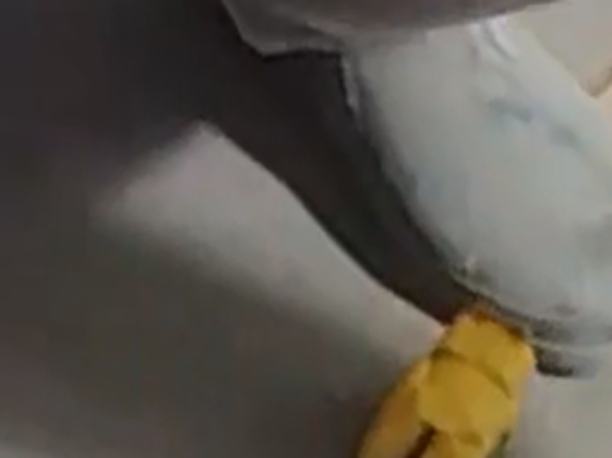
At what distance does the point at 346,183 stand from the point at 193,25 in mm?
97

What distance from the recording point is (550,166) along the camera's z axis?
680 mm

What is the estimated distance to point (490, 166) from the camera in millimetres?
679

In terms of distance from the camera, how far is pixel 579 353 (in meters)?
0.661

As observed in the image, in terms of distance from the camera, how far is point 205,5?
0.740 m

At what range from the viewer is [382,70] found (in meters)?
0.685

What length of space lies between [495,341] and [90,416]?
0.159 m

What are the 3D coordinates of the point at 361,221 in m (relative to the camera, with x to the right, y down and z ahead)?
(0.022, -0.003, 0.701)

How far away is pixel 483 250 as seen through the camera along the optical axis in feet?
2.194

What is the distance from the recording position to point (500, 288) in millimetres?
664

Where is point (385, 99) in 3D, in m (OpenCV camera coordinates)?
(0.030, -0.049, 0.682)

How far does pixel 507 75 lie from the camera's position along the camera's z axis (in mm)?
696

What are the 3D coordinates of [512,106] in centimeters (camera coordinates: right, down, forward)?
(7.9, -4.7, 69.1)

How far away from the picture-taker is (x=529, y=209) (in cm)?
67.4
